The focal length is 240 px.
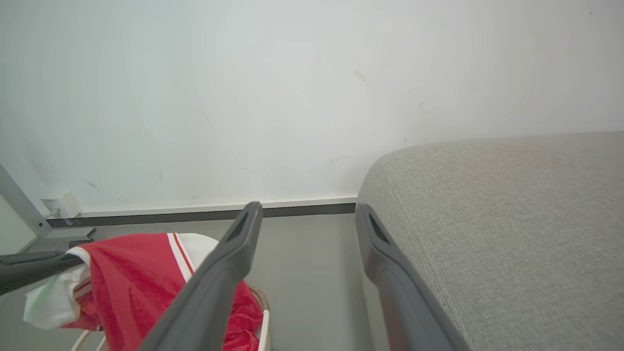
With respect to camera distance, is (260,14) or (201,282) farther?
(260,14)

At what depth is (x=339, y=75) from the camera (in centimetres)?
58.6

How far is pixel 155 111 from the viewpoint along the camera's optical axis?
2.131 ft

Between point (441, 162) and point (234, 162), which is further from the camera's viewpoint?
point (234, 162)

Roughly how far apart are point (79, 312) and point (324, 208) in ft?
2.110

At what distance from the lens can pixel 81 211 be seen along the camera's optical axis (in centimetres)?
84.2

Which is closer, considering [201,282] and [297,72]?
[201,282]

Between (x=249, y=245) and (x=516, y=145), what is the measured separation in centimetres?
44.8

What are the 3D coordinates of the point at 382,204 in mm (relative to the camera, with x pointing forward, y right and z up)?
(365, 110, -16)

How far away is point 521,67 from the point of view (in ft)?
1.817

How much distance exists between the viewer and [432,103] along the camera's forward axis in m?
0.613

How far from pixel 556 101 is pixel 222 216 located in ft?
3.433

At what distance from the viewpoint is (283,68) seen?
58.1 centimetres

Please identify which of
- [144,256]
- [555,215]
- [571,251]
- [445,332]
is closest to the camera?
[445,332]

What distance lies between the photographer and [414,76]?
1.902ft

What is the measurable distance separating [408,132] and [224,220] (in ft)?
2.171

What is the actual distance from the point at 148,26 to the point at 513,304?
81.0 centimetres

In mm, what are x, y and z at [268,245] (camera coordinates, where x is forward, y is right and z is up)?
(733, -129, -160)

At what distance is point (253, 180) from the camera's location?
0.761 meters

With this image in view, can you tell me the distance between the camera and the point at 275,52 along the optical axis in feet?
1.851

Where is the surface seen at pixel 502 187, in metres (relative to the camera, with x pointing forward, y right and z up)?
(0.280, 0.232, 0.007)

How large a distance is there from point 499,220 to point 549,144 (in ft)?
0.725

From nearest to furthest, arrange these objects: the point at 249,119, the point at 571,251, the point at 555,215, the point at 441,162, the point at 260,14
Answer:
the point at 571,251
the point at 555,215
the point at 441,162
the point at 260,14
the point at 249,119
